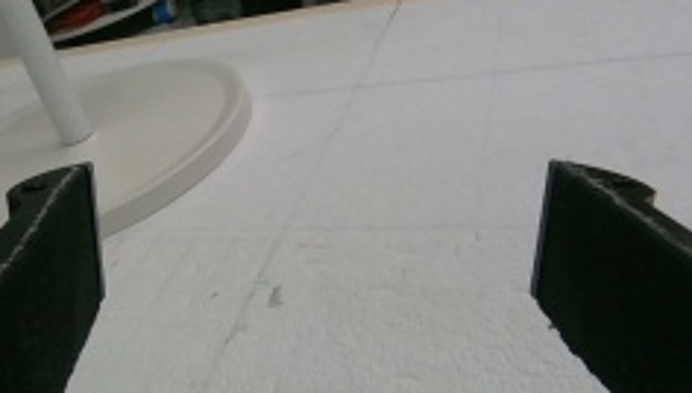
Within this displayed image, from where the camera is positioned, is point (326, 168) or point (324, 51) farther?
point (324, 51)

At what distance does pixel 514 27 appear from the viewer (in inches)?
14.72

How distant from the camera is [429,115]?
313mm

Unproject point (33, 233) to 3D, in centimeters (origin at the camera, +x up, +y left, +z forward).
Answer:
(-0.5, 3.9, 7.5)

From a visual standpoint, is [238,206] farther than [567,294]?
Yes

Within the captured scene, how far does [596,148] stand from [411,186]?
0.072 metres

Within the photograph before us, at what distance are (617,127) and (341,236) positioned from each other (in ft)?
0.392

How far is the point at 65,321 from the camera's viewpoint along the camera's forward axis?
8.3 cm

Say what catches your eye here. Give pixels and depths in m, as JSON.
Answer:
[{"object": "mat", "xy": [450, 121], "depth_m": 0.305}]

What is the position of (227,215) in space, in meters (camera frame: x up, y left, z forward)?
(-0.009, 0.053, 0.281)

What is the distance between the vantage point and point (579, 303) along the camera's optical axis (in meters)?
0.100

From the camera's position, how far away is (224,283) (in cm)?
24.3

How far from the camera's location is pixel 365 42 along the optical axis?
1.341 feet

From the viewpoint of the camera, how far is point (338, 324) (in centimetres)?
21.4

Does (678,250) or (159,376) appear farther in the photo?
(159,376)

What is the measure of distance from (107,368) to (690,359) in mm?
191

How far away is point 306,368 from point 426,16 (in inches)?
11.21

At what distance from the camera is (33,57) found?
326 mm
